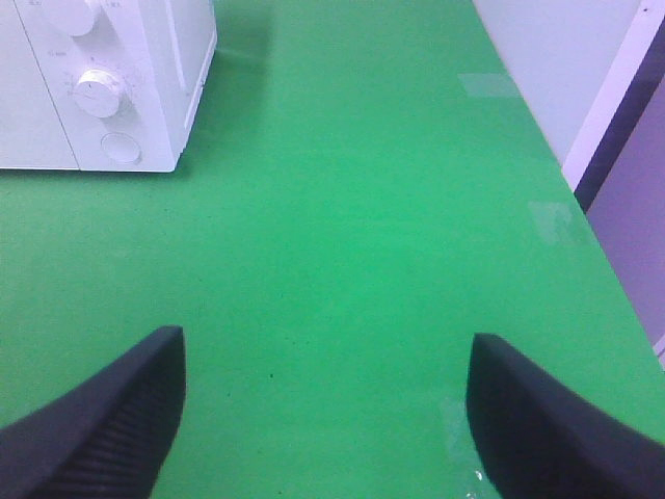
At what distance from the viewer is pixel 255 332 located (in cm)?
41.6

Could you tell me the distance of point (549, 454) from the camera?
8.4 cm

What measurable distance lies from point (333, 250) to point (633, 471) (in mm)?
410

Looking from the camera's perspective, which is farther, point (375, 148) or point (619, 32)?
point (375, 148)

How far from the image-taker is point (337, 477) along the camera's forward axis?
344mm

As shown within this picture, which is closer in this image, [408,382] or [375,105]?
[408,382]

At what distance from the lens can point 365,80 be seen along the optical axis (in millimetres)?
668

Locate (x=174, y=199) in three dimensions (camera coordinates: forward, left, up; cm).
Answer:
(51.2, 15.6, 3.1)

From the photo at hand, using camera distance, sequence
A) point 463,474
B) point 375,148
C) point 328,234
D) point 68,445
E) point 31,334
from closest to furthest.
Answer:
point 68,445, point 463,474, point 31,334, point 328,234, point 375,148

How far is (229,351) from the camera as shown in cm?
40.4

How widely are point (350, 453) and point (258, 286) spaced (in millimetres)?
158

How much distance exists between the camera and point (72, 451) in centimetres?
7.1

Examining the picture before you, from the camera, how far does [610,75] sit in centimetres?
49.4

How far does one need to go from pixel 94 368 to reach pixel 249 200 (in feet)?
0.68

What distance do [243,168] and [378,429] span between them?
11.81 inches

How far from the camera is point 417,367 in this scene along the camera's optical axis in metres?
0.40

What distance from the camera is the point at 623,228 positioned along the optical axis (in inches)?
22.62

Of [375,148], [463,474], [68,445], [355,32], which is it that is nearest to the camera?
[68,445]

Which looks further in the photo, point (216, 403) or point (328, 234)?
point (328, 234)

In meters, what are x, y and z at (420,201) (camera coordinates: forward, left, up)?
(0.526, -0.088, 0.030)

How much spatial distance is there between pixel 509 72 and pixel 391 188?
0.951 ft

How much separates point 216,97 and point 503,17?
1.330 ft

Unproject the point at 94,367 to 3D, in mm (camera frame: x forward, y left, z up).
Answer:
(391, 178, -102)
